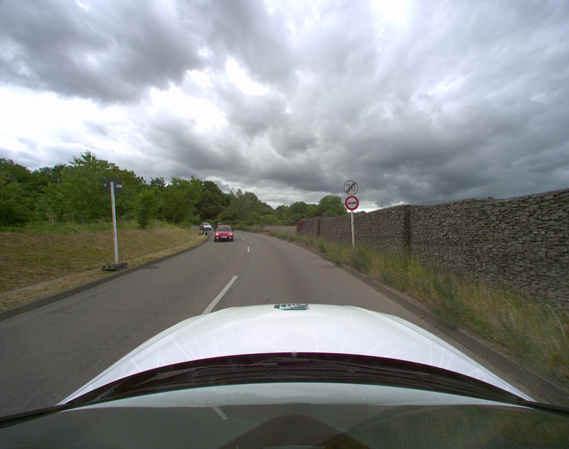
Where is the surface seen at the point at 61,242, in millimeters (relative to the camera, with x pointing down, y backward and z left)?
(707, -7961, 8503)

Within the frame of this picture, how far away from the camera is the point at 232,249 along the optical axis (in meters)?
13.9

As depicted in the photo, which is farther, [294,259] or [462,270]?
[294,259]

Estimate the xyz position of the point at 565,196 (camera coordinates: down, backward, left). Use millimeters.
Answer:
(-368, -2951, -3837)

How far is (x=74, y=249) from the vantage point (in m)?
7.98

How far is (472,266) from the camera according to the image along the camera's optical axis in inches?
169

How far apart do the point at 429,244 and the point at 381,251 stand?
3.99 feet

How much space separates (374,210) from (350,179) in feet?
5.03

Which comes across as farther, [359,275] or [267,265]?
[267,265]

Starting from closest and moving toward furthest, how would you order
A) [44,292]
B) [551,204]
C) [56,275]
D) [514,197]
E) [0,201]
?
[551,204], [514,197], [44,292], [56,275], [0,201]

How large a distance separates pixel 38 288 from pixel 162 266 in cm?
342

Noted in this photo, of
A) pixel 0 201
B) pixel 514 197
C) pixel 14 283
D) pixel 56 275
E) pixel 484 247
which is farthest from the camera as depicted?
pixel 0 201

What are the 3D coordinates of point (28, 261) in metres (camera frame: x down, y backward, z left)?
(1.11, -6.19, 7.55)

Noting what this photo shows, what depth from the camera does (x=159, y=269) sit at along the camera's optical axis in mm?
7720

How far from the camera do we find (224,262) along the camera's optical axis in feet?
29.5

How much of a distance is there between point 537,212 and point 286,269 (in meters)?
5.85

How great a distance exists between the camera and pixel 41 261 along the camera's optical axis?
6524 millimetres

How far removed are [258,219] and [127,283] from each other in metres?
62.5

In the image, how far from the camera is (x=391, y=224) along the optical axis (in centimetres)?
722

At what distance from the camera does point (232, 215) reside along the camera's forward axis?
192 ft

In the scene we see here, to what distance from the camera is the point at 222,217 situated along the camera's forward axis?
191ft

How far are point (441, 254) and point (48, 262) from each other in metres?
11.4

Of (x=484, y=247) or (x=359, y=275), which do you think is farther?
(x=359, y=275)
